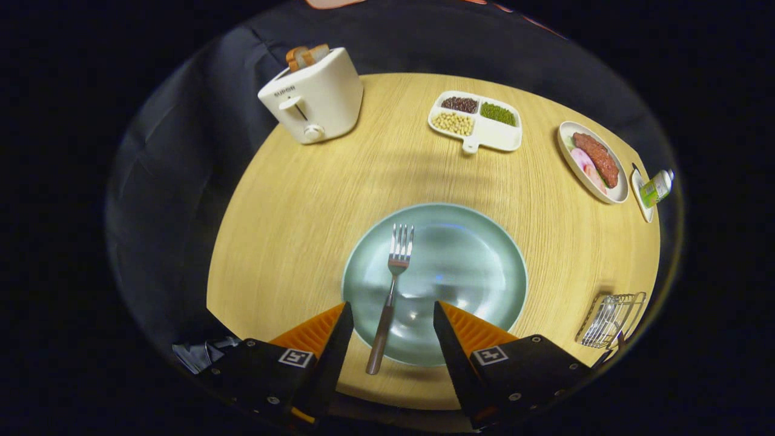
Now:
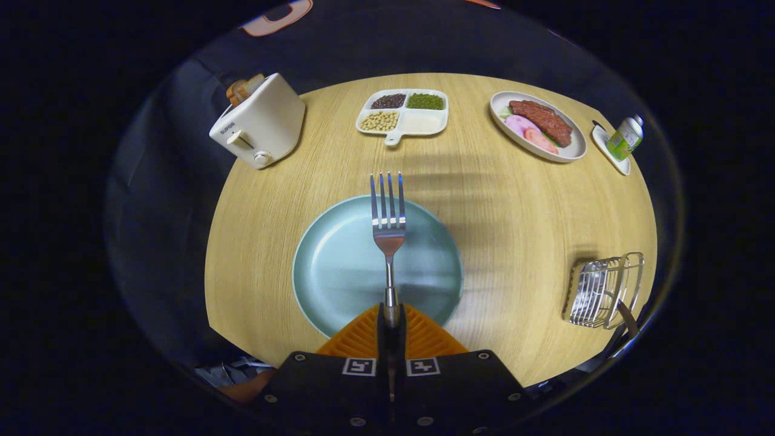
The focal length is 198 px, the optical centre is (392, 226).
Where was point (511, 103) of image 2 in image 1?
[575, 135]
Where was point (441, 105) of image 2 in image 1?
[513, 122]
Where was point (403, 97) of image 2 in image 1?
[475, 103]
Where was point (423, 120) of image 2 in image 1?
[498, 133]
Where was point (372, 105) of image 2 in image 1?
[442, 104]
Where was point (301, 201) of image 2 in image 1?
[356, 190]
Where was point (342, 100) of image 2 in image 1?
[405, 90]
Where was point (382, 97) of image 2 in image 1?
[452, 98]
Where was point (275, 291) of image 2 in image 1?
[305, 287]
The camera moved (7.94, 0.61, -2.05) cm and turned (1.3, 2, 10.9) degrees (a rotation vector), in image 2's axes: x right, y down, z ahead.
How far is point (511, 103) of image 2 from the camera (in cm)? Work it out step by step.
Same point in image 1: (575, 135)
Lens distortion: too large to triangulate
Estimated depth ≈ 26.2 cm
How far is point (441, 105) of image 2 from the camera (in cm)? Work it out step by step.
Same point in image 1: (513, 122)
Lens distortion: too large to triangulate
Estimated depth ≈ 30.6 cm
